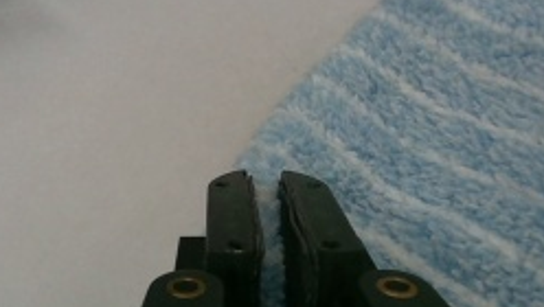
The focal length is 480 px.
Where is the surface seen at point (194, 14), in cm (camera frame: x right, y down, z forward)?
(-3.3, -5.8, 20.1)

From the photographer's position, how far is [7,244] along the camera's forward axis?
152mm

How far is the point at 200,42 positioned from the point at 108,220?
0.265ft

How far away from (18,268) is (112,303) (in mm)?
38

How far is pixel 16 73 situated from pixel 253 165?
4.99 inches

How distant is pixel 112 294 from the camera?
13.6 centimetres

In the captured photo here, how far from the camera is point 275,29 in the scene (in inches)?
7.36

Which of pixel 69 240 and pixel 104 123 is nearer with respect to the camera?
pixel 69 240

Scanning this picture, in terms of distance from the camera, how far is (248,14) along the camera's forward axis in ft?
0.640

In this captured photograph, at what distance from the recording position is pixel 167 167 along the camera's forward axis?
6.26 inches

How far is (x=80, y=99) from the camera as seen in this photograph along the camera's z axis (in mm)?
185

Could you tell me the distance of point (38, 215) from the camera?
0.514ft

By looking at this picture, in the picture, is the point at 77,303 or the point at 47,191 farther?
the point at 47,191

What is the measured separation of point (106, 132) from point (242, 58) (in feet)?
0.191

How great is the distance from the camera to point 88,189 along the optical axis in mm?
160

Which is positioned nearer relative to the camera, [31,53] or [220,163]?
[220,163]

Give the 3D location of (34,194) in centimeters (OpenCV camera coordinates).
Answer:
(-8.5, 1.4, 16.3)

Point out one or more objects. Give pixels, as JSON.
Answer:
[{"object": "blue striped towel", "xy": [507, 137]}]
